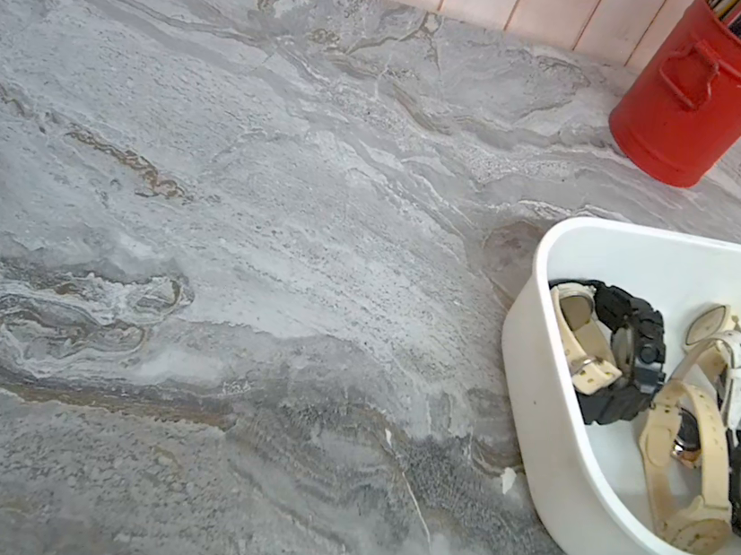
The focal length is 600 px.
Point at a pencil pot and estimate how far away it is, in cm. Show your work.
Pixel: (706, 89)
Endpoints: (650, 61), (738, 136)
Apparent size = √((738 - 650)² + (136 - 61)²) = 116 px
True size ≈ 8.1 cm
Depth = focal length × true size / apparent size = 600 × 8.1 / 116 = 41.9 cm
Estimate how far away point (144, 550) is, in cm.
22.1
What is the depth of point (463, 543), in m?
0.263
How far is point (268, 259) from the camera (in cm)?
31.0
